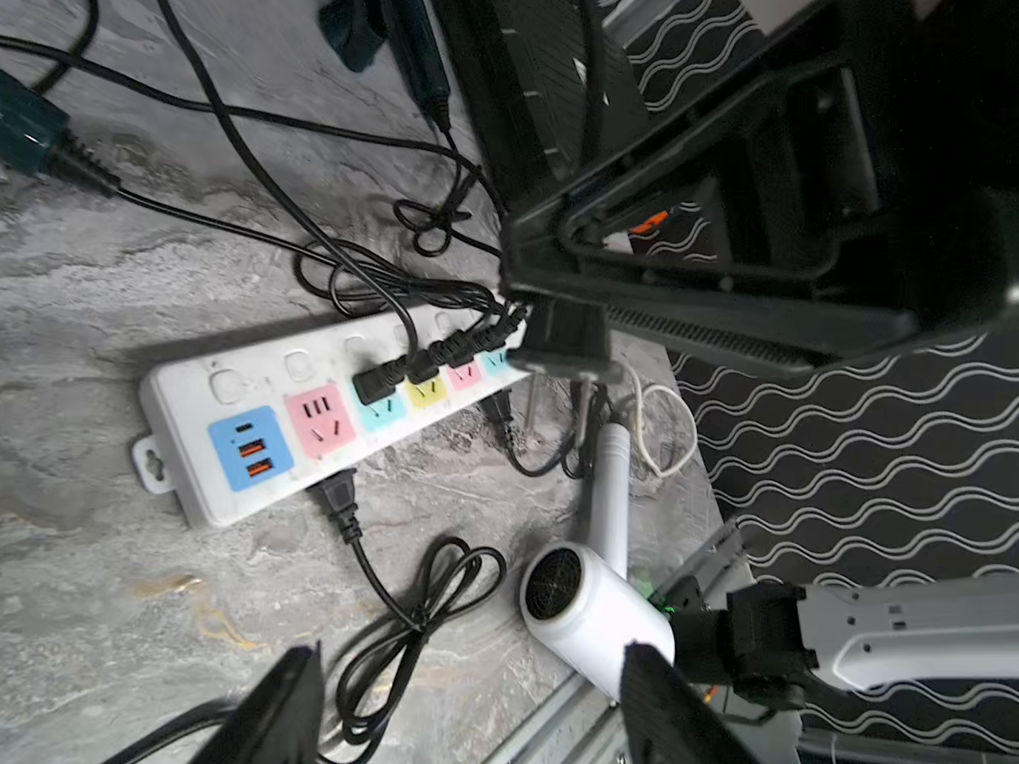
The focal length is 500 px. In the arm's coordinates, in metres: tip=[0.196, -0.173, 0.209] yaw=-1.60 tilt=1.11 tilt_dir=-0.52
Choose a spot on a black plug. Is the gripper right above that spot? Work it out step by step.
Black plug: at (503, 407)
Going straight down, the gripper lands at: (172, 657)
Error right in the image ≈ 0.202 m
Error up in the image ≈ 0.172 m
Image right, in the arm's axes = (cos(yaw), sin(yaw)) = (cos(-1.60), sin(-1.60)) = (-0.029, -1.000)
Image up, in the arm's axes = (-sin(yaw), cos(yaw)) = (1.000, -0.029)
Move = error right * image right + error up * image up = 0.202 * (-0.029, -1.000) + 0.172 * (1.000, -0.029) = (0.166, -0.207) m
Goal = tip + move = (0.196, -0.173) + (0.166, -0.207) = (0.362, -0.380) m
Distance to move = sqrt(0.166^2 + (-0.207)^2) = 0.265 m
Lined up (within 0.02 m)? 0.265 >= 0.02, so no
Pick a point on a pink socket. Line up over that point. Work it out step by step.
Pink socket: at (319, 421)
Going straight down, the gripper lands at: (172, 657)
Error right in the image ≈ 0.039 m
Error up in the image ≈ 0.111 m
Image right, in the arm's axes = (cos(yaw), sin(yaw)) = (cos(-1.60), sin(-1.60)) = (-0.029, -1.000)
Image up, in the arm's axes = (-sin(yaw), cos(yaw)) = (1.000, -0.029)
Move = error right * image right + error up * image up = 0.039 * (-0.029, -1.000) + 0.111 * (1.000, -0.029) = (0.110, -0.042) m
Goal = tip + move = (0.196, -0.173) + (0.110, -0.042) = (0.306, -0.215) m
Distance to move = sqrt(0.110^2 + (-0.042)^2) = 0.118 m
Lined up before moving (within 0.02 m)? 0.118 >= 0.02, so no
